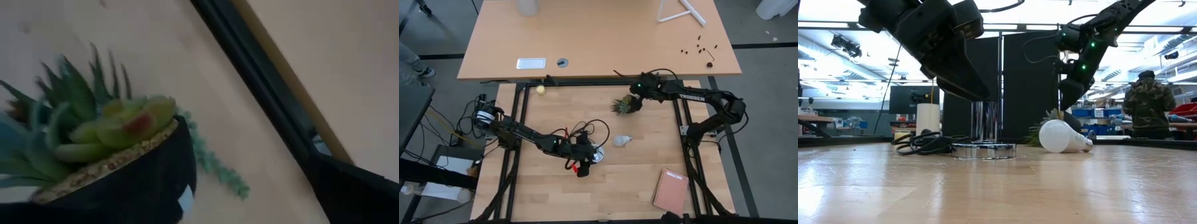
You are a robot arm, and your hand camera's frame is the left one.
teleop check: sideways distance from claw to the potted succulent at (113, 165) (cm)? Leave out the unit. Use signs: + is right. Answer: -4.9
